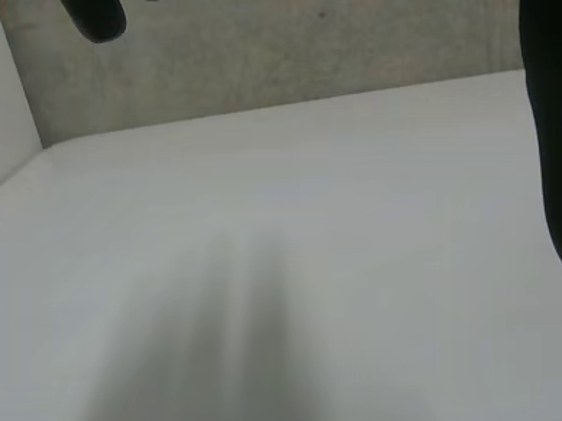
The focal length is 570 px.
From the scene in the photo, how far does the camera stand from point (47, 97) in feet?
2.274

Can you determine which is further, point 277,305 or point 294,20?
point 294,20

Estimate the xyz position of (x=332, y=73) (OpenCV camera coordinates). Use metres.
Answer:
(0.063, -0.168, 0.683)

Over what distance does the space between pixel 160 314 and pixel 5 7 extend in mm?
502

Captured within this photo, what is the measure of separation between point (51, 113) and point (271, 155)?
0.324 meters

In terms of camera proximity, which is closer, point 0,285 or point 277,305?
point 277,305

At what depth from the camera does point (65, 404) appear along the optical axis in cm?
26.0

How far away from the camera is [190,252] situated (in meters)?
0.373

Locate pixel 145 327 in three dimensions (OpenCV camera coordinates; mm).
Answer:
(-69, 60, 304)

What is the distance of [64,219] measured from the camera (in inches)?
18.43

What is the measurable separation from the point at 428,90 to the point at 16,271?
1.541 feet

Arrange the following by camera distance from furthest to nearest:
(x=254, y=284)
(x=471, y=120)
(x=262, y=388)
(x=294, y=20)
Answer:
1. (x=294, y=20)
2. (x=471, y=120)
3. (x=254, y=284)
4. (x=262, y=388)

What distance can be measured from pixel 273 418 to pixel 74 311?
0.155 meters

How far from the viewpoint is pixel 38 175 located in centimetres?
59.4

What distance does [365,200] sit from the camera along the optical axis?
40.2 cm

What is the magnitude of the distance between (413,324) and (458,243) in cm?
8.0

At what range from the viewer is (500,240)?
31.5 centimetres

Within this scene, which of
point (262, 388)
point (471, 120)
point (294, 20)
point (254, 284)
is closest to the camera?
point (262, 388)

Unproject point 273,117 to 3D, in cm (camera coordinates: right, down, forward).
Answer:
(-0.8, -10.7, 65.4)

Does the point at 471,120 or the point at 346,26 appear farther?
the point at 346,26

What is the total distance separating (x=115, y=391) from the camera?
0.261 meters

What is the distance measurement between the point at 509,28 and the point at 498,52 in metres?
0.031

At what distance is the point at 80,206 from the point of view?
49.0 centimetres
